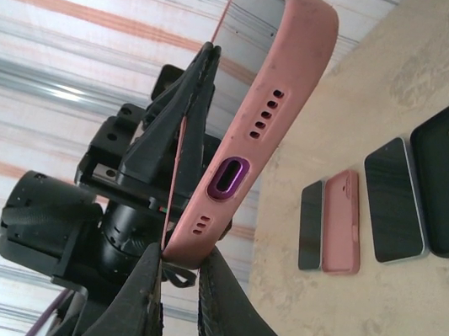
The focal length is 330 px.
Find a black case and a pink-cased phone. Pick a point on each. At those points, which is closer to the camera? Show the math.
Black case: pixel (430, 137), depth ~ 36.9 cm
Pink-cased phone: pixel (341, 259), depth ~ 46.2 cm
Comparison: 36.9 < 46.2
Closer to the camera: black case
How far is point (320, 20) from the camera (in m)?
0.061
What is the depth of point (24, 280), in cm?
74.3
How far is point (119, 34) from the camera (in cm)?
70.2
